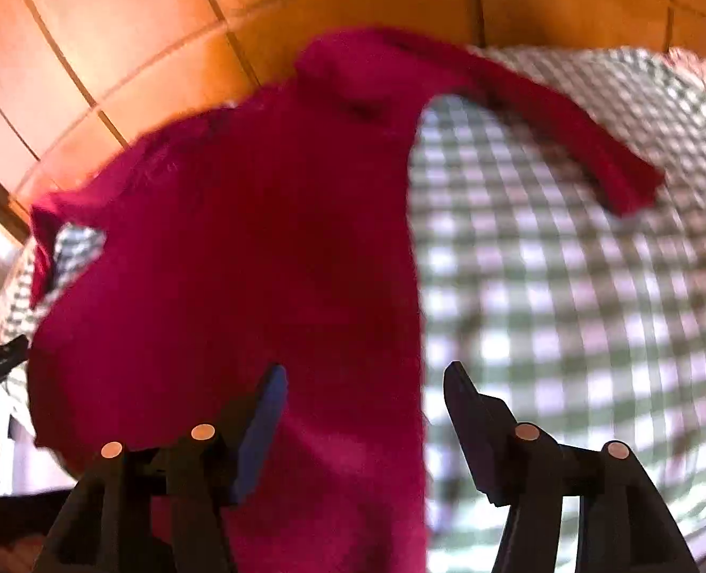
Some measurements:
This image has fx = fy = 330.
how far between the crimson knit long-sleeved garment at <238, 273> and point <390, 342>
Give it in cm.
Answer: 12.0 cm
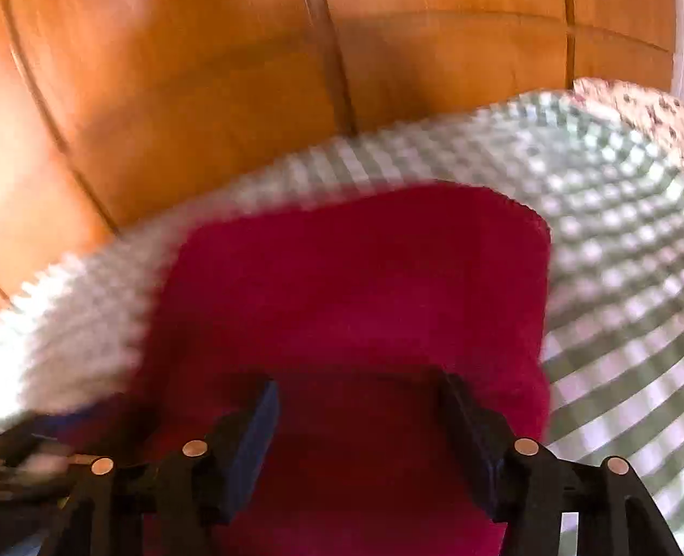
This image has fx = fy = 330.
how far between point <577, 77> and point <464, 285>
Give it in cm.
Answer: 53.8 cm
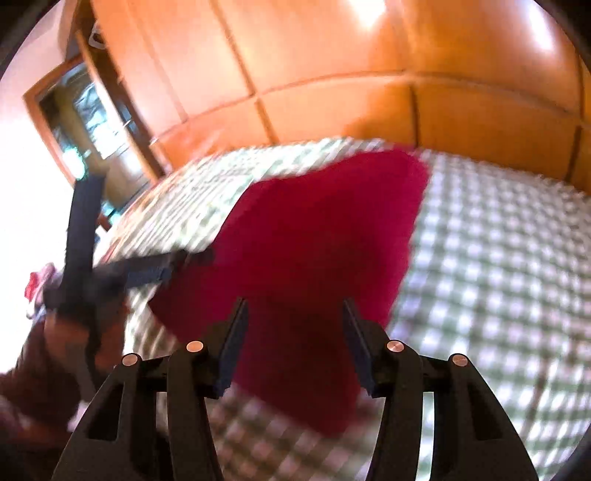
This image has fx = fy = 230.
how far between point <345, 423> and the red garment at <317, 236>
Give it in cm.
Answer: 17.1 cm
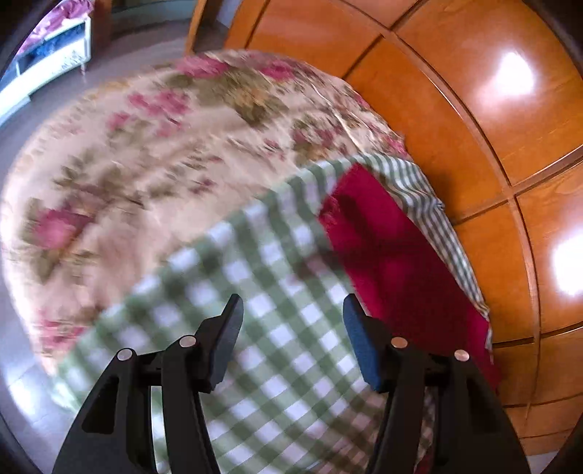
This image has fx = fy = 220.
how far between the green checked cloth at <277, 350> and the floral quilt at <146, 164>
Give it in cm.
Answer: 15.9 cm
